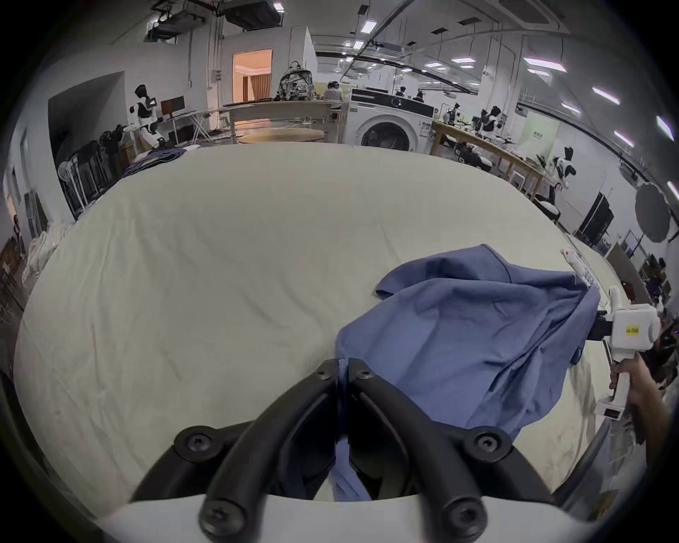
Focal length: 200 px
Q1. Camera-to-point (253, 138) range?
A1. 130.1cm

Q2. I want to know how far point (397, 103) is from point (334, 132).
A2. 53.3cm

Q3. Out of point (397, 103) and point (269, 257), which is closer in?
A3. point (269, 257)

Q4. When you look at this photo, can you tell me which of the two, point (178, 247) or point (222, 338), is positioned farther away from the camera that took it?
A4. point (178, 247)

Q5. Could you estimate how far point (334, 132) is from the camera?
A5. 130.4cm

